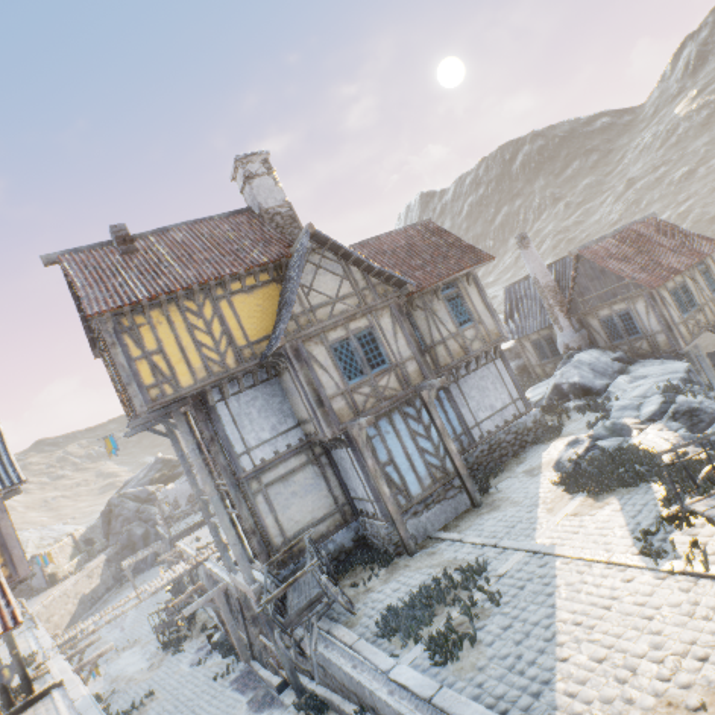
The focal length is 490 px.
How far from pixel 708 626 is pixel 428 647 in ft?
15.2

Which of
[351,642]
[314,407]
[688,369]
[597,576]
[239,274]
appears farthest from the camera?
[688,369]

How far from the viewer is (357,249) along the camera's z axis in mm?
19242

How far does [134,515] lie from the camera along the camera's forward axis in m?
52.9

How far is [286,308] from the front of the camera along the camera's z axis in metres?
14.3

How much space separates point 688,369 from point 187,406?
17645mm

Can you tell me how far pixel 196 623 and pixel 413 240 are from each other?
77.2 ft

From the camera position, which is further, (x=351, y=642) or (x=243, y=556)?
(x=243, y=556)

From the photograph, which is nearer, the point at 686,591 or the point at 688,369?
the point at 686,591

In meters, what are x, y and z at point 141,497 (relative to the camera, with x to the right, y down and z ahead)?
(-23.58, 15.07, 54.61)

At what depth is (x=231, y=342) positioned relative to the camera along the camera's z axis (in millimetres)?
15342

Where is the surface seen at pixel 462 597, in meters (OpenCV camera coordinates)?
(2.26, 5.14, 10.85)

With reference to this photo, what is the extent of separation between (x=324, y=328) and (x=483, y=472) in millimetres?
7904

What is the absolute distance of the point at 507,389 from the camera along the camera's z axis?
62.3 feet

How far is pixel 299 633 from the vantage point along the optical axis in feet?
41.7

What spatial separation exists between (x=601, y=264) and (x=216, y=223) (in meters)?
17.1

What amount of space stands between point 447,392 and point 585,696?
11.5 meters

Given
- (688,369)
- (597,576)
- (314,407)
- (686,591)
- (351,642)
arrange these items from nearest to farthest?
(686,591) < (597,576) < (351,642) < (314,407) < (688,369)

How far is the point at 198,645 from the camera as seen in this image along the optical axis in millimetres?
24796

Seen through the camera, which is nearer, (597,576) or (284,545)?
(597,576)

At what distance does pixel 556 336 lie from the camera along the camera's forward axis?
27.0 meters

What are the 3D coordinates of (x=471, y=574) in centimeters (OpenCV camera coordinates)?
(254, 479, 1115)

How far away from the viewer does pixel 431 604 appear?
11.1 meters
